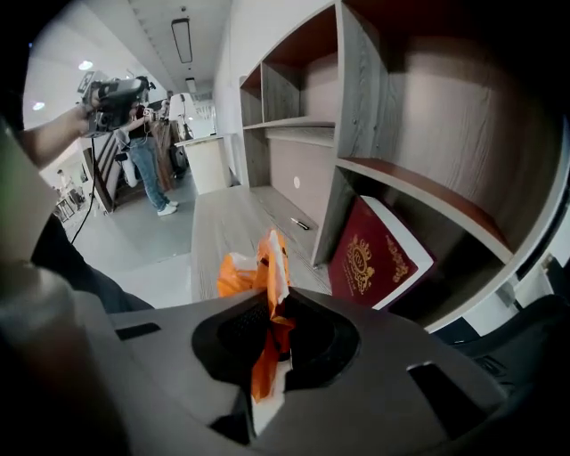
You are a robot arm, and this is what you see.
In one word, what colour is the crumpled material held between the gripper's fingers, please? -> Orange
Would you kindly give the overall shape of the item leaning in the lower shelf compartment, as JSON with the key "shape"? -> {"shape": "rectangular"}
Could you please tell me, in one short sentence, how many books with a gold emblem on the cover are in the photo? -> There is one book with a gold emblem on its cover.
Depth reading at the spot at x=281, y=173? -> Approx. 25.4in
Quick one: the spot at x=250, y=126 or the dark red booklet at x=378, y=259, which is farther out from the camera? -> The spot at x=250, y=126
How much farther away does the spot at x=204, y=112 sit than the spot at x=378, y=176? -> Approx. 138.0in
